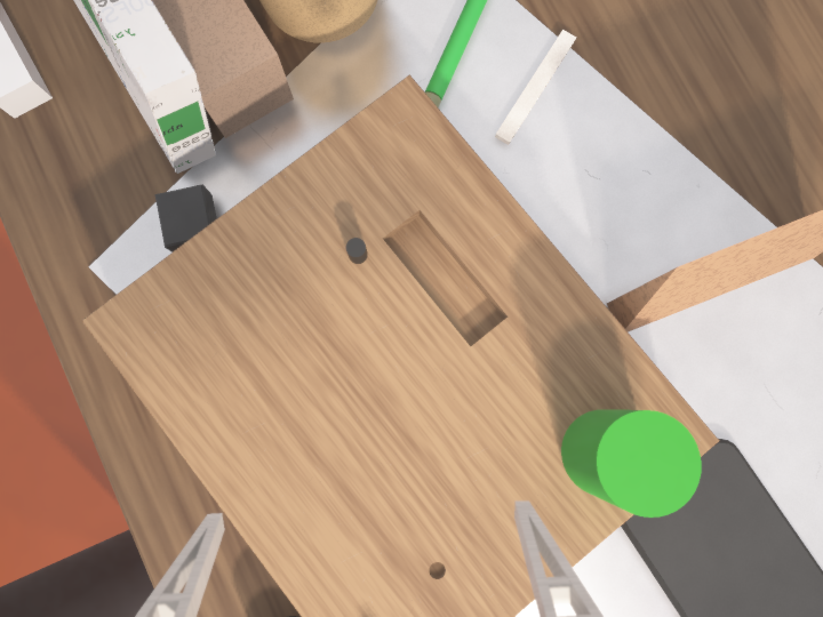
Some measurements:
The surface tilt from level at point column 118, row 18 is 10°.
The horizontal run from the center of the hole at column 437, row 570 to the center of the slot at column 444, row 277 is 5.0in.
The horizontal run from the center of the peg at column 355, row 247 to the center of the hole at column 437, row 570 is 5.6in.
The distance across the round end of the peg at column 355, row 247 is 0.3in.
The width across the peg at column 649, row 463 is 1.5in.
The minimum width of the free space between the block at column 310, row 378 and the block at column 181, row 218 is 0.3in.
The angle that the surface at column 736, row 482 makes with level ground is 0°.
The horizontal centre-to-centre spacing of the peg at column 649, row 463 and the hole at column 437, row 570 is 3.5in.
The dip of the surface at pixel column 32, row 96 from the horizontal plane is 90°.
